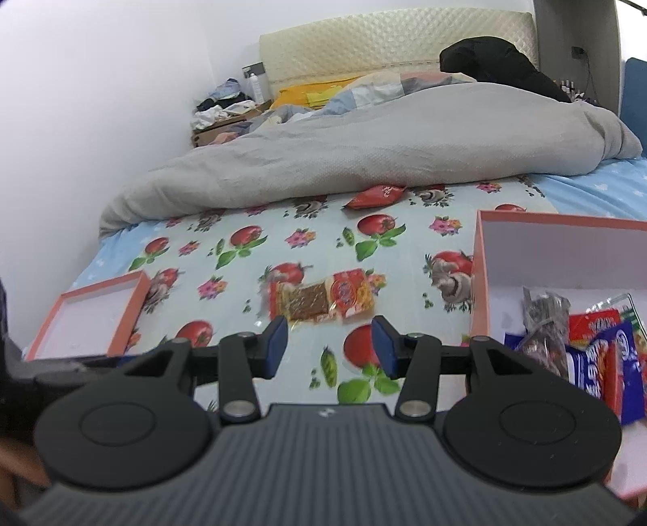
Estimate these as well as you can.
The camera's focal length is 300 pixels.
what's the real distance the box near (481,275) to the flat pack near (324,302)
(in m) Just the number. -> 0.221
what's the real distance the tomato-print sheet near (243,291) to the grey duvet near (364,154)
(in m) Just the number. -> 0.362
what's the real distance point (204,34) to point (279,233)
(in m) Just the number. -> 2.085
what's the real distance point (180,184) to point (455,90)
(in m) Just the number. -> 0.796
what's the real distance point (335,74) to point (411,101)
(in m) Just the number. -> 1.117
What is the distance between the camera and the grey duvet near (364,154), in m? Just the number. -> 0.593
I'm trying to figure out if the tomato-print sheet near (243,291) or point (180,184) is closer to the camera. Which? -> tomato-print sheet near (243,291)
